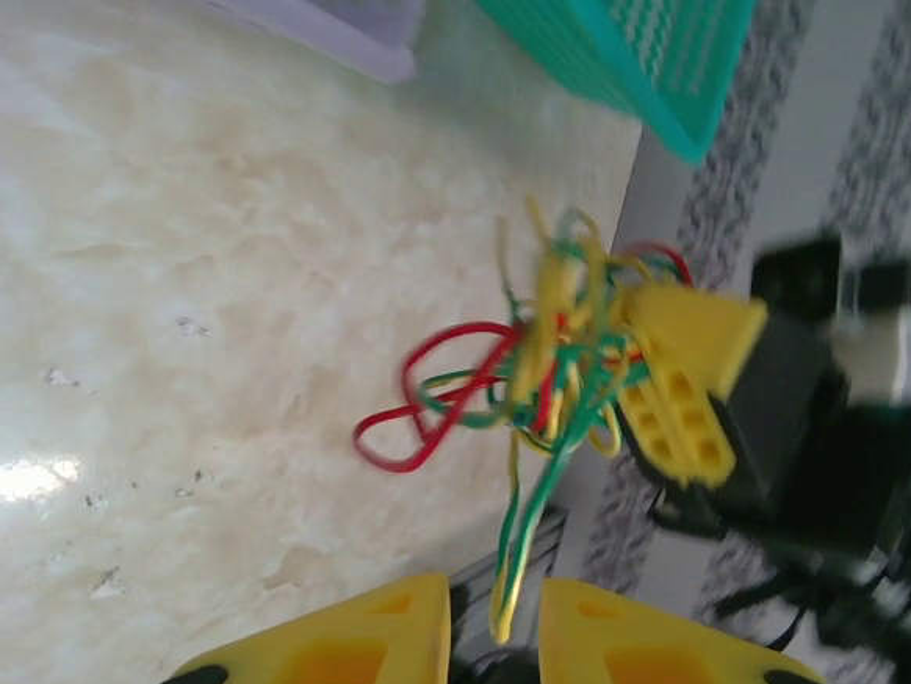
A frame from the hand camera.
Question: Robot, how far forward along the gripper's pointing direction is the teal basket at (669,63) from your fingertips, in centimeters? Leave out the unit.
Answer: 41.2

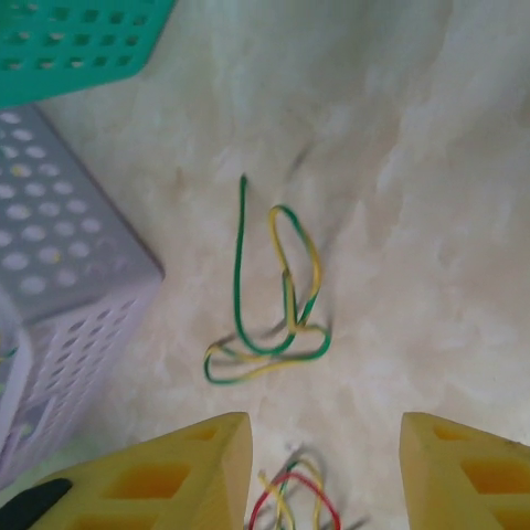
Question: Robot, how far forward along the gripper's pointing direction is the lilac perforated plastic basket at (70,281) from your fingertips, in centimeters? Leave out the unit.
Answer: 11.5

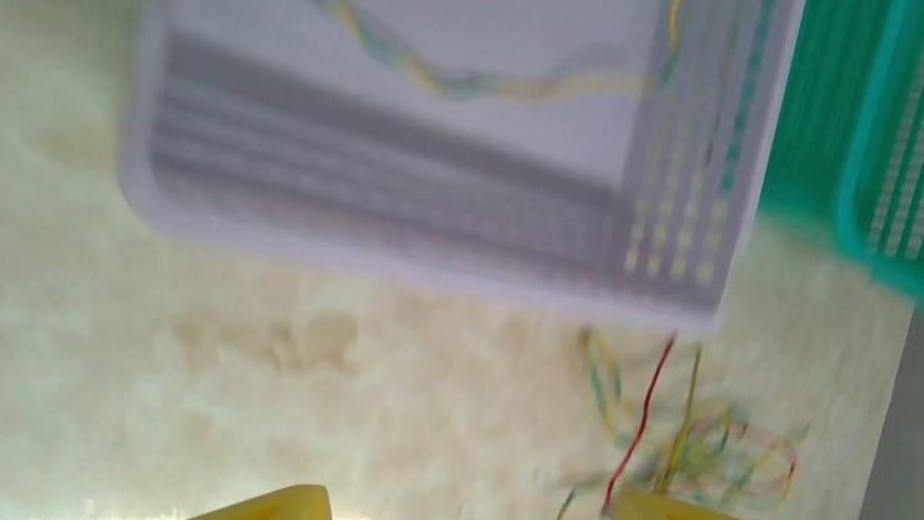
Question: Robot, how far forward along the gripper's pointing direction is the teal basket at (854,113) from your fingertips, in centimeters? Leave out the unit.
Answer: 22.0

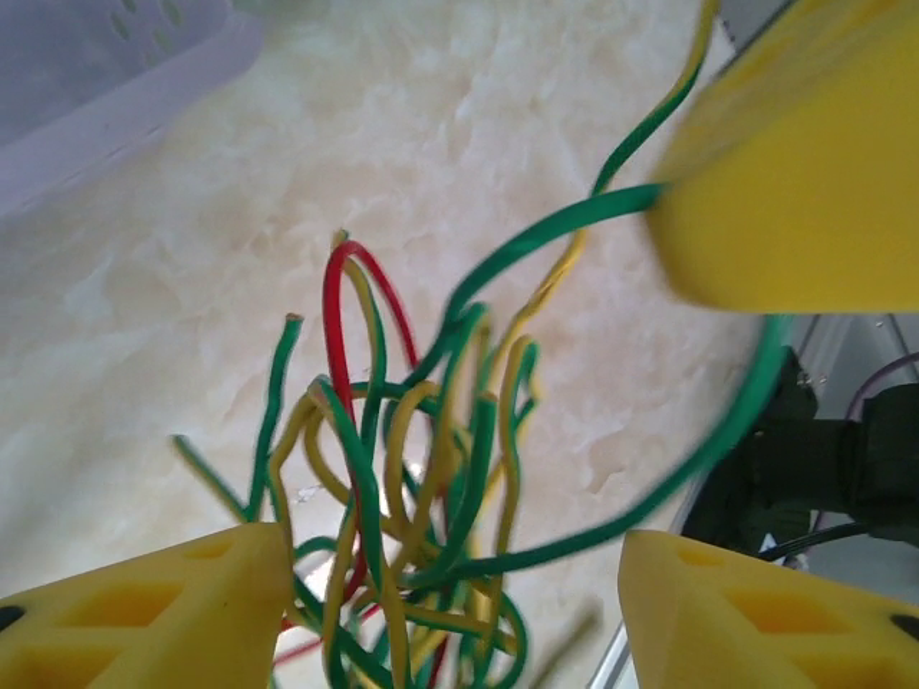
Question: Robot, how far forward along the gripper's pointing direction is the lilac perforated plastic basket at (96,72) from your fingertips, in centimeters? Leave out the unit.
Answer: 14.7

